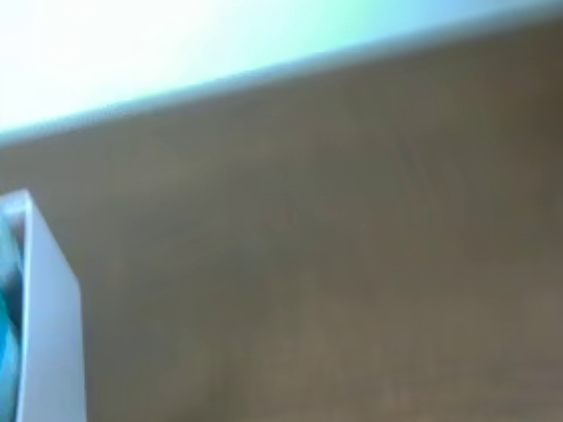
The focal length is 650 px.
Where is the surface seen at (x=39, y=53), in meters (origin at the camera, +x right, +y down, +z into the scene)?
(-0.238, -0.155, 0.623)

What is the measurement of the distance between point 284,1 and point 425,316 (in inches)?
14.11

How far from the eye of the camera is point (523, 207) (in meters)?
0.463

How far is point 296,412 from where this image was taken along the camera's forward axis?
37.3 centimetres

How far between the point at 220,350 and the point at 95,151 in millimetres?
280

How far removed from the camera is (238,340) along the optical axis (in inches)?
16.42

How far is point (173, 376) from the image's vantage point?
1.325ft

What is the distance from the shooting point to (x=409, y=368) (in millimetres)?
383

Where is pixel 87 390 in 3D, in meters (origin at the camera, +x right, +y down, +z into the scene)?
(-0.122, 0.112, 0.406)

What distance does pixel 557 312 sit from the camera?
0.394m

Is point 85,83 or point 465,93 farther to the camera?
point 85,83

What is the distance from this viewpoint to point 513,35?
2.098 ft

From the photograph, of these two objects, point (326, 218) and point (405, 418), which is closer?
point (405, 418)

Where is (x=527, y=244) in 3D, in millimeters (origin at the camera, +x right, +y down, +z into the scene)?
(162, 22, 437)

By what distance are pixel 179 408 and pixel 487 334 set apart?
18.6cm

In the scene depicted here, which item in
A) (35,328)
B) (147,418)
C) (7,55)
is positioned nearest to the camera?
(35,328)

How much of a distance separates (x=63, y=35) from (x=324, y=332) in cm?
39.8

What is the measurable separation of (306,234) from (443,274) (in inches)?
4.02

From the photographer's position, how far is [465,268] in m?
0.431

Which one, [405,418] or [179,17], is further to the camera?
[179,17]

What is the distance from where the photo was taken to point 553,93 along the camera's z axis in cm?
55.7

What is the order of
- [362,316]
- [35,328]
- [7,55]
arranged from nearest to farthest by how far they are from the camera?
[35,328]
[362,316]
[7,55]

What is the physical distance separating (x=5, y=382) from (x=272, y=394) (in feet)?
0.491
